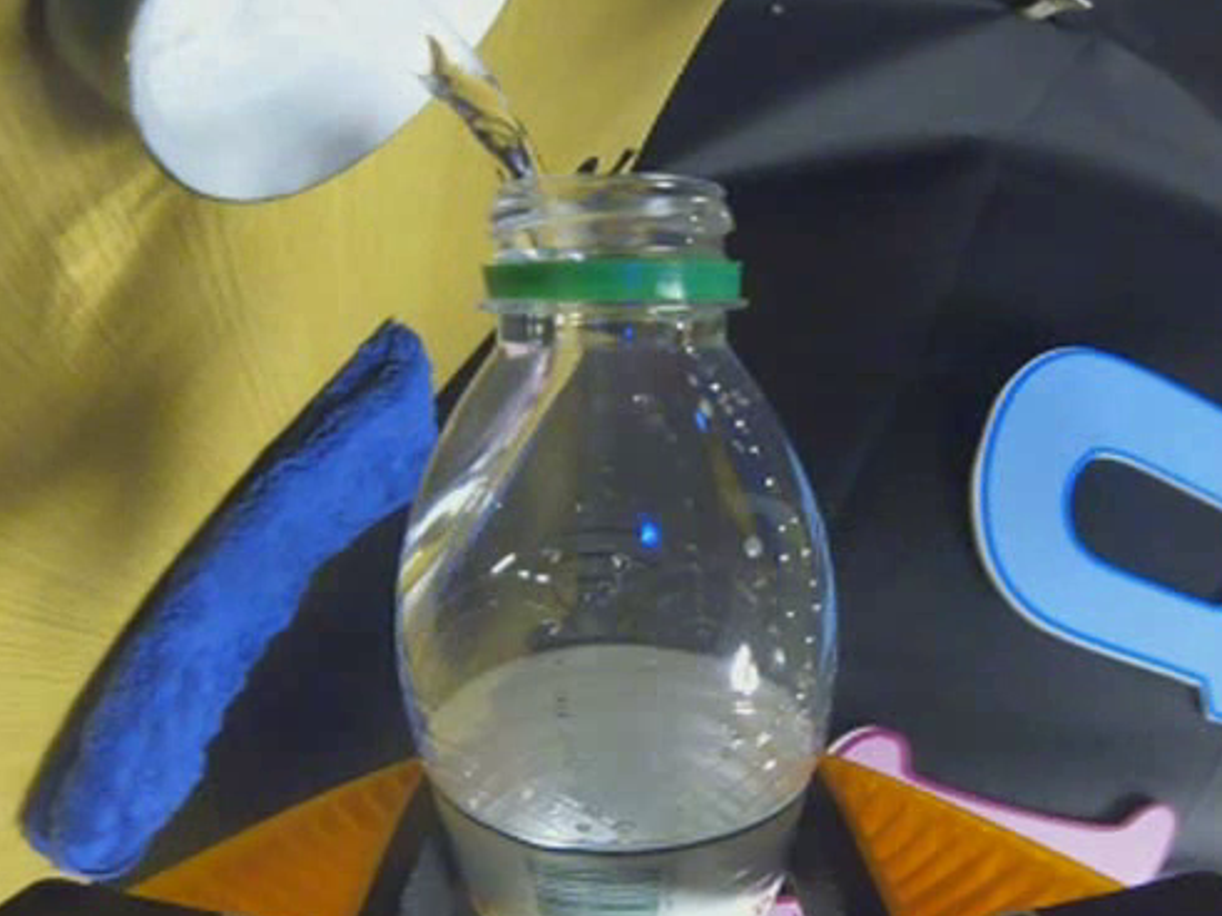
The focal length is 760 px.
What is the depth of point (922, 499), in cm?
51.8
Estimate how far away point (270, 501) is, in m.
0.285
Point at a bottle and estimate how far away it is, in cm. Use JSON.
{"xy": [611, 568], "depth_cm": 9.5}
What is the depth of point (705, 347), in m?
0.100
